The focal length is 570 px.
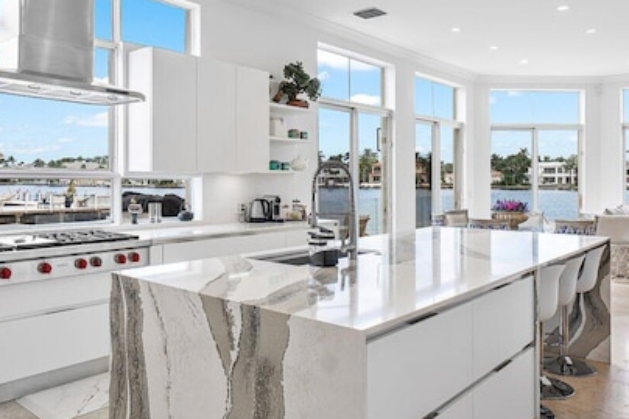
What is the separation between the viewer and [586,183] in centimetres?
1002

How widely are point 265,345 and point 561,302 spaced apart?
229 cm

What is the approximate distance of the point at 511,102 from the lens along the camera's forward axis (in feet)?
32.9

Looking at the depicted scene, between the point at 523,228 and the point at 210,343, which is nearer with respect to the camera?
the point at 210,343

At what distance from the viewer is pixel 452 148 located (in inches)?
375

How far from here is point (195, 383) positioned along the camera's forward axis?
2003 mm

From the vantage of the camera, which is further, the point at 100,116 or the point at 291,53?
the point at 291,53

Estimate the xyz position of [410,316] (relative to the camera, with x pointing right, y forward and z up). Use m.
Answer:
(0.28, 1.71, -0.32)

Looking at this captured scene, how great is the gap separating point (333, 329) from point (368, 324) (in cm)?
10

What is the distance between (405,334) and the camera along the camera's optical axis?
1.79 m

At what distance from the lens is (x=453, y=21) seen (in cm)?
638

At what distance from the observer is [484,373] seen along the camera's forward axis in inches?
91.1

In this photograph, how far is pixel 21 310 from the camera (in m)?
3.20

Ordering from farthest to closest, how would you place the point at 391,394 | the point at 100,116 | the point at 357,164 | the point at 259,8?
the point at 357,164, the point at 259,8, the point at 100,116, the point at 391,394

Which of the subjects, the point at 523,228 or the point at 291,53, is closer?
the point at 291,53

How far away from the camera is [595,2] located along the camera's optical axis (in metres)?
5.77

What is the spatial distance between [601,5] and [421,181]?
11.1ft

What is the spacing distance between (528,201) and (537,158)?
2.57 feet

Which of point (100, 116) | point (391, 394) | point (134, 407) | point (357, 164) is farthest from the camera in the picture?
point (357, 164)

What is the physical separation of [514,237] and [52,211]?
328 cm

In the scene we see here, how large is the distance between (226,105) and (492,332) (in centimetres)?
315

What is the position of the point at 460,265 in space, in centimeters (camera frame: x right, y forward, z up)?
(64, 256, -25)

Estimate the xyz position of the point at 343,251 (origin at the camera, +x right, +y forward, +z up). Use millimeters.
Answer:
(140, 2811, -206)
